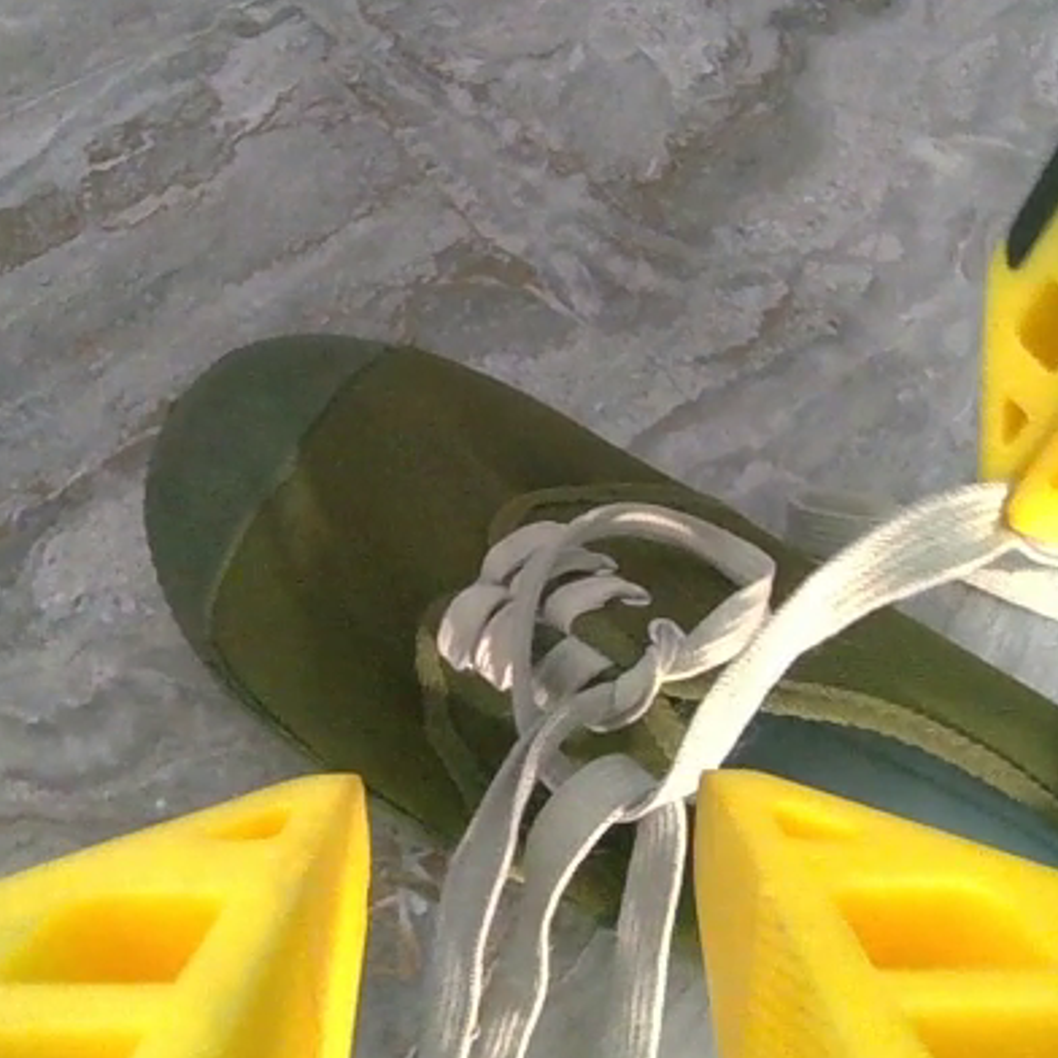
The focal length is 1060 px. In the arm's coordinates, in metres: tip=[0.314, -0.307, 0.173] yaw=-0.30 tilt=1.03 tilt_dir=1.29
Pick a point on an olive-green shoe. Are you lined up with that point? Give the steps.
Olive-green shoe: pixel (336, 481)
Going straight down, the gripper lands at: (555, 1005)
Offset right in the image ~ -0.049 m
Offset up in the image ~ 0.103 m
Image right, in the arm's axes = (cos(yaw), sin(yaw)) = (cos(-0.30), sin(-0.30)) = (0.955, -0.296)
Image up, in the arm's axes = (-sin(yaw), cos(yaw)) = (0.296, 0.955)
Move = offset right * image right + offset up * image up = -0.049 * (0.955, -0.296) + 0.103 * (0.296, 0.955) = (-0.016, 0.113) m
Target = tip + move = (0.314, -0.307) + (-0.016, 0.113) = (0.298, -0.194) m
Length of the move = sqrt((-0.016)**2 + 0.113**2) = 0.114 m
Lined up (within 0.02 m)? 0.114 >= 0.02, so no
